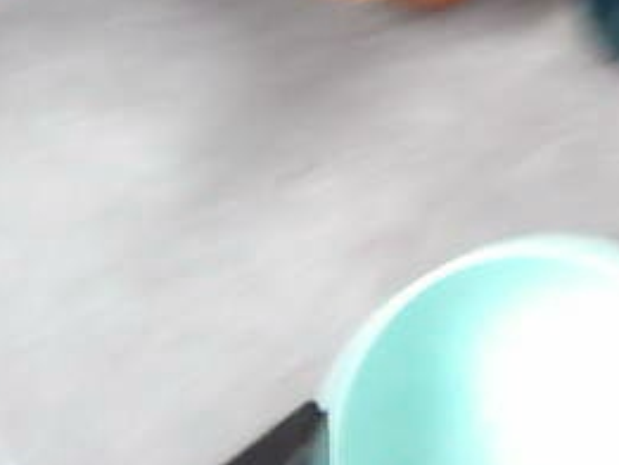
<question>What's the distance to the point at column 91, row 153 from the camera position? Report lengths in cm.</question>
<answer>About 45 cm.</answer>
<question>What's the distance to the point at column 186, row 3 from the camera position? Report lengths in cm.</question>
<answer>About 46 cm.</answer>
<question>What's the distance to the point at column 406, row 46 from the camera position? Report lengths in cm.</question>
<answer>About 41 cm.</answer>
<question>What's the distance to the point at column 72, row 297 from the camera position? Report lengths in cm.</question>
<answer>About 42 cm.</answer>
<question>What's the distance to the point at column 122, row 69 from the camera position? Report lengths in cm.</question>
<answer>About 46 cm.</answer>
